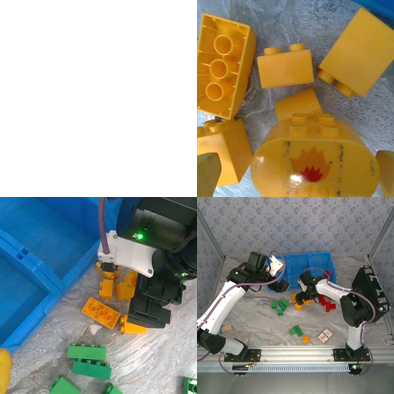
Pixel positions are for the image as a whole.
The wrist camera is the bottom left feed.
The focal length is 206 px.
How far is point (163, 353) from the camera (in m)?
0.38
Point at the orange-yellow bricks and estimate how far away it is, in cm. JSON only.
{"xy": [101, 312], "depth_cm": 37.6}
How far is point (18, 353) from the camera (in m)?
0.36
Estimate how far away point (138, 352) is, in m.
0.38
